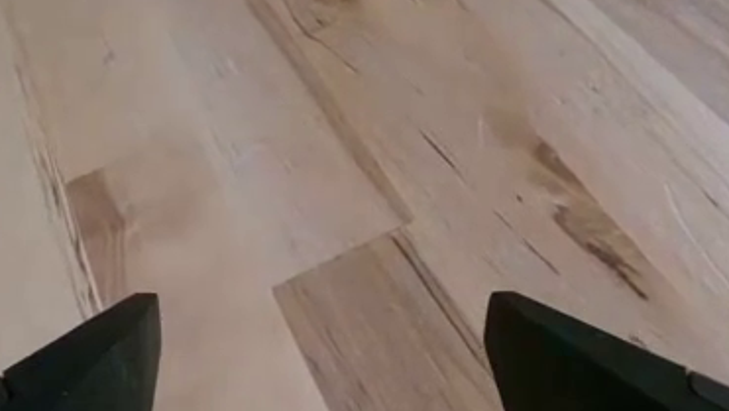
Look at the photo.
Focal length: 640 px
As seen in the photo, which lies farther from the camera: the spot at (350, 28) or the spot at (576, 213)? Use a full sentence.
Of the spot at (350, 28) and the spot at (576, 213), the one farther from the camera is the spot at (350, 28).
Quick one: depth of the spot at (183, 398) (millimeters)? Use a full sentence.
The photo places the spot at (183, 398) at a depth of 157 millimeters.
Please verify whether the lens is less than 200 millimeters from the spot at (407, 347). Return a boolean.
True
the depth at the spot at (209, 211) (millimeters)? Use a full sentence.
Measured from the camera, the spot at (209, 211) is 184 millimeters away.
